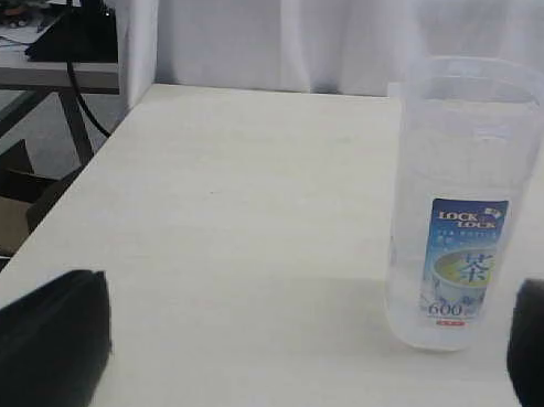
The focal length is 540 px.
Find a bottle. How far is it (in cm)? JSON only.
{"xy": [479, 116], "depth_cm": 25.1}
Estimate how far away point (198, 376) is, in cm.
32.3
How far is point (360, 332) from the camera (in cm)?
35.6
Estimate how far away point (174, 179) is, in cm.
50.5
